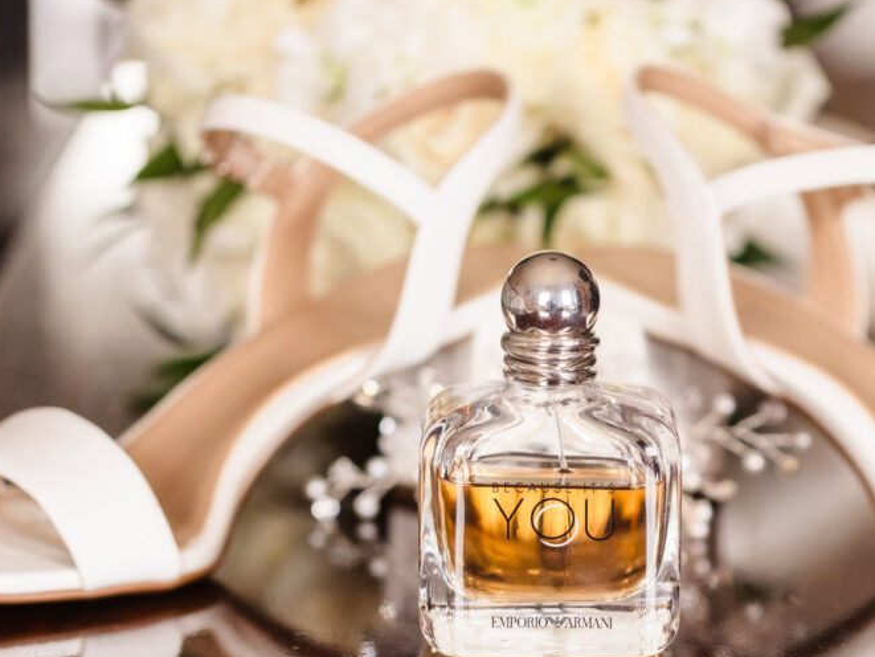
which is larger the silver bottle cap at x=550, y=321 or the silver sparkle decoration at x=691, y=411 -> silver sparkle decoration
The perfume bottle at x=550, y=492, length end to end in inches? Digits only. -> 4.3
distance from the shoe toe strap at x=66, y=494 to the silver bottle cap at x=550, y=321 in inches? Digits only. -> 6.1
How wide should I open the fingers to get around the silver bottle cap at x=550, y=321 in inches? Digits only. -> 1.0
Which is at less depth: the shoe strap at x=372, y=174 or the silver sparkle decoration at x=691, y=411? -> shoe strap
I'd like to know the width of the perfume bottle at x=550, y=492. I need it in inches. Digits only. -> 2.8
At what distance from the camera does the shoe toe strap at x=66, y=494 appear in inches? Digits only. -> 29.7
